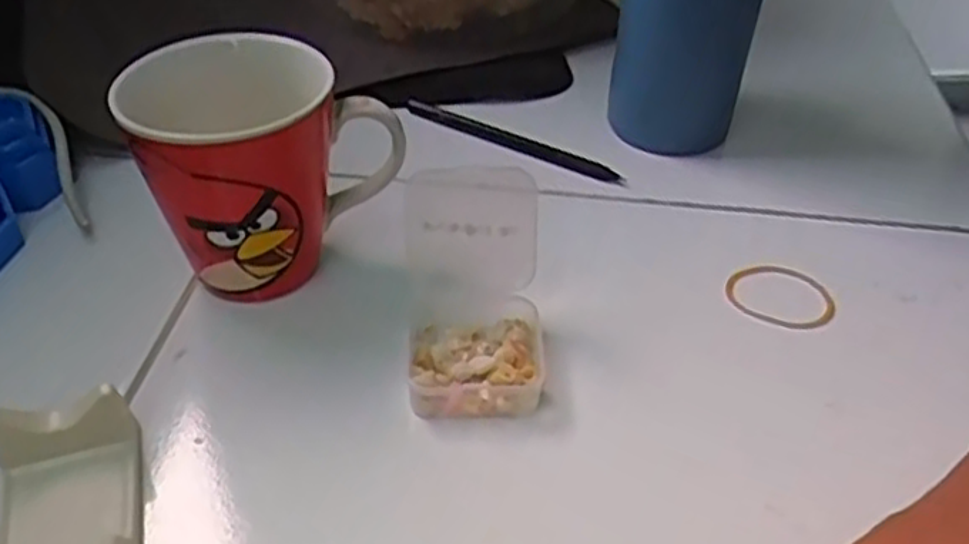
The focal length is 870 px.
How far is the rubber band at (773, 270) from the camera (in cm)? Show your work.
Edge pixels: (725, 282), (836, 312)
Physical span across the line of sight ≈ 5.3 cm
Apparent span = √((836 − 725)² + (312 − 282)²) = 115 px
Depth = focal length × physical span / apparent span = 870 × 5.3 / 115 = 40.1 cm
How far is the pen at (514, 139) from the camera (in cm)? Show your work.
Edge pixels: (405, 103), (623, 180)
Physical span across the line of sight ≈ 13.2 cm
Apparent span = √((623 − 405)² + (180 − 103)²) = 231 px
Depth = focal length × physical span / apparent span = 870 × 13.2 / 231 = 49.7 cm
